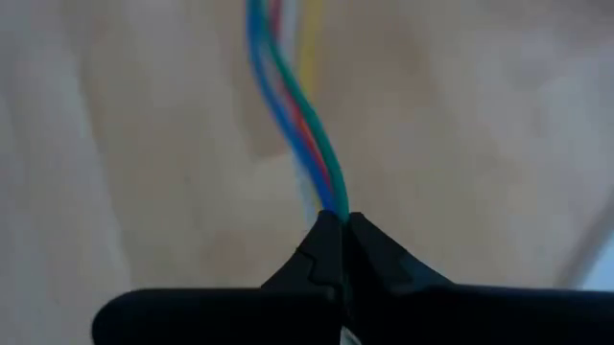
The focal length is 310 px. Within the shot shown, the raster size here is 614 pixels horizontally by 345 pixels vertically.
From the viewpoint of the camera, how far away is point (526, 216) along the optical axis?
18.6 centimetres

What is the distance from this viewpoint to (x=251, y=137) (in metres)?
0.19

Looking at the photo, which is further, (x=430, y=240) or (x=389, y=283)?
(x=430, y=240)

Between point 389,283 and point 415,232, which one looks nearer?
point 389,283

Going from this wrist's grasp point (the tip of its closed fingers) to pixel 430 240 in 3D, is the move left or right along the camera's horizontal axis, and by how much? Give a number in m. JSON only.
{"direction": "right", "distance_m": 0.061}

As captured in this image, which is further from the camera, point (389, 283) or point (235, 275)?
point (235, 275)

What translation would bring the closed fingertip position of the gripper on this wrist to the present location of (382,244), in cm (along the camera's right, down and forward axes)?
(0.8, -0.1, -3.1)

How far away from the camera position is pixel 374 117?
19.2 centimetres

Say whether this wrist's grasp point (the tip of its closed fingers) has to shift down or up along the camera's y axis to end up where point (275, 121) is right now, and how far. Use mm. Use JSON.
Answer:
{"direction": "up", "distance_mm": 50}

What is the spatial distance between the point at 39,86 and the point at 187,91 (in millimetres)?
88

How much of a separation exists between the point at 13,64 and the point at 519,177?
315 millimetres

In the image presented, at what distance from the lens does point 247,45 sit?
19.4 centimetres

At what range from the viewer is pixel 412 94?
19.5cm

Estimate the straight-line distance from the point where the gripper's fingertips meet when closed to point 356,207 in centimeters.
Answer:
7.6

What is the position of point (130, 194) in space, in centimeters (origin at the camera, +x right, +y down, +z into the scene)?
(-10.3, 1.2, 18.0)

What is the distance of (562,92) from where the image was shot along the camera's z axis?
20.0cm

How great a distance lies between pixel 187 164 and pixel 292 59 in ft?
0.30

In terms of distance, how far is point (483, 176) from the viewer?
189 millimetres

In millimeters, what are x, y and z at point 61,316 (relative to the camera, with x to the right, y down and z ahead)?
(-135, 78, 169)

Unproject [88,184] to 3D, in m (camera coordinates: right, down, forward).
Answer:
(-0.128, 0.006, 0.179)

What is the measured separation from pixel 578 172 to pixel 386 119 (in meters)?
0.12

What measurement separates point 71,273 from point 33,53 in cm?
13.5

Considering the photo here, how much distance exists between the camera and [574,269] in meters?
0.18

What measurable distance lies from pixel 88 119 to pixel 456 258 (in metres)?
0.23

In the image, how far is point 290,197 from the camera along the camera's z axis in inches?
7.19
